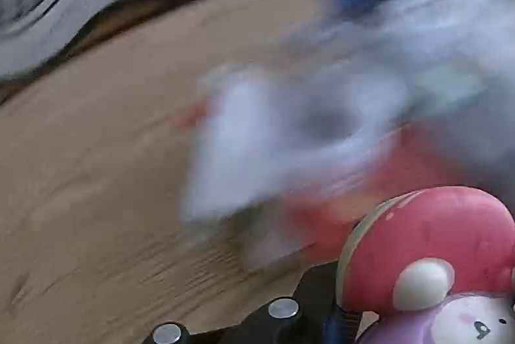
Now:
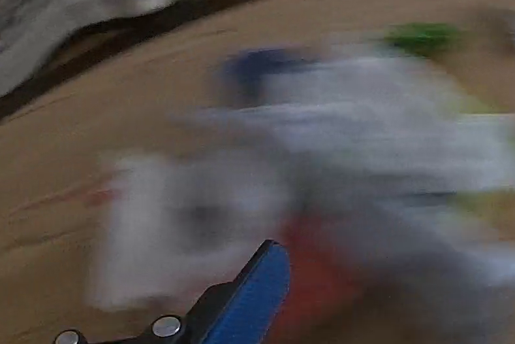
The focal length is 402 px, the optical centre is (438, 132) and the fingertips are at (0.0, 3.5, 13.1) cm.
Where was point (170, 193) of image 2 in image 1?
[278, 104]
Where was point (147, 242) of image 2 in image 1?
[254, 150]
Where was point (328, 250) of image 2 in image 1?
[433, 154]
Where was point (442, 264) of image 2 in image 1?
out of view
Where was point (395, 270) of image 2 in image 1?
[500, 167]
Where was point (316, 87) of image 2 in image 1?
[425, 8]
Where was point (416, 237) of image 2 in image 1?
out of view
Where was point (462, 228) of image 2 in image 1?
out of view
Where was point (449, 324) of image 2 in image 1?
out of view
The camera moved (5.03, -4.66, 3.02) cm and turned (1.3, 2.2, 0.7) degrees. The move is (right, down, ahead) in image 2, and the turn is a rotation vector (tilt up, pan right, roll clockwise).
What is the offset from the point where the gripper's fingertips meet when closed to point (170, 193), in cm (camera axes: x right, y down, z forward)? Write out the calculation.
Same point in image 1: (278, 104)
Lens distortion: too large to triangulate
Depth by eye ≈ 19.9 cm
Right of the camera ≈ -16.0 cm
Down from the camera ≈ 3.7 cm
Offset = (right, down, depth) − fingertips = (-16.0, 3.7, 19.9) − (0.0, 3.5, 13.1) = (-16.0, 0.2, 6.8) cm
Between the fingers? no
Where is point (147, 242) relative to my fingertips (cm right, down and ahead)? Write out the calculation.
Same point in image 1: (254, 150)
Lens distortion: too large to triangulate
Depth by eye ≈ 17.6 cm
Right of the camera ≈ -16.4 cm
Down from the camera ≈ 6.2 cm
Offset = (right, down, depth) − fingertips = (-16.4, 6.2, 17.6) − (0.0, 3.5, 13.1) = (-16.4, 2.7, 4.5) cm
Between the fingers? no
